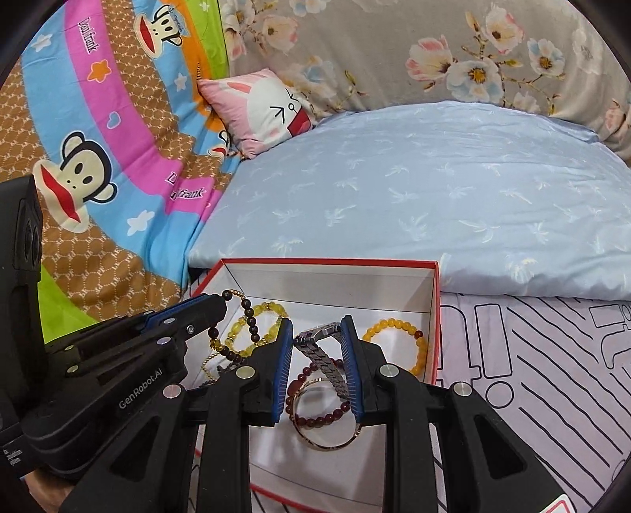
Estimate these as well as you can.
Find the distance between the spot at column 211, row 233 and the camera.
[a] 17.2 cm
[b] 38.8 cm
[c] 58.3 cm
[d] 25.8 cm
[b] 38.8 cm

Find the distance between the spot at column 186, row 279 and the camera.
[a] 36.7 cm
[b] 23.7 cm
[a] 36.7 cm

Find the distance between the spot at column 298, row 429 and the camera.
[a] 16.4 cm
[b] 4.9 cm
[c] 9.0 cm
[a] 16.4 cm

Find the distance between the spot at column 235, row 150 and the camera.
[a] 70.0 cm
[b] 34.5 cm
[a] 70.0 cm

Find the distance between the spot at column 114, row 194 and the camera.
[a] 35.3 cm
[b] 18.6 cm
[a] 35.3 cm

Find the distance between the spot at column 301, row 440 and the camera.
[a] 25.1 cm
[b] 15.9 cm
[b] 15.9 cm

